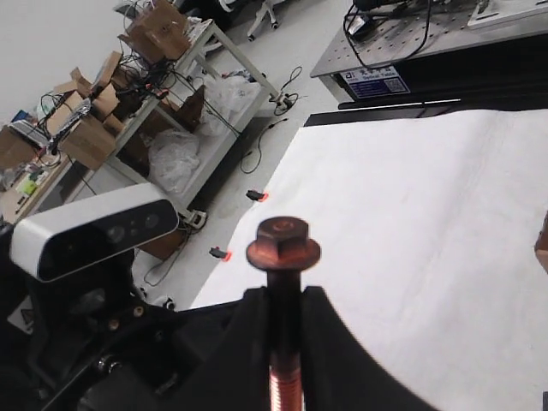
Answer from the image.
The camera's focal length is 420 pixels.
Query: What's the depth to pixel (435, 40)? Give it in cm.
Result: 60
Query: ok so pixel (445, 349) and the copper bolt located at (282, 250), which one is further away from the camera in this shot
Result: pixel (445, 349)
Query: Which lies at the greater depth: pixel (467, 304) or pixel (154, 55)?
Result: pixel (154, 55)
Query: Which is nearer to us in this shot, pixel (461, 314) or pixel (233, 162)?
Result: pixel (461, 314)
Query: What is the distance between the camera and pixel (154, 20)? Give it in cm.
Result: 219
